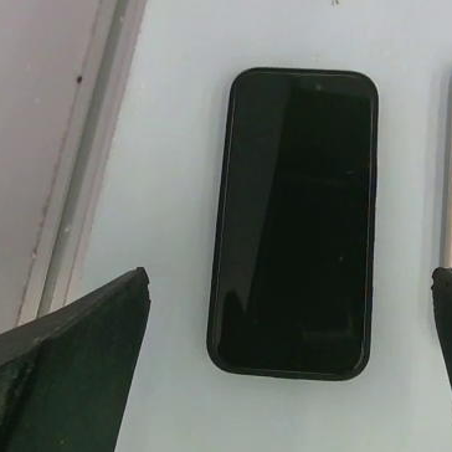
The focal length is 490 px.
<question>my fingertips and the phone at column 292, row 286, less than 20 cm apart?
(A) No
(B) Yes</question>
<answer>B</answer>
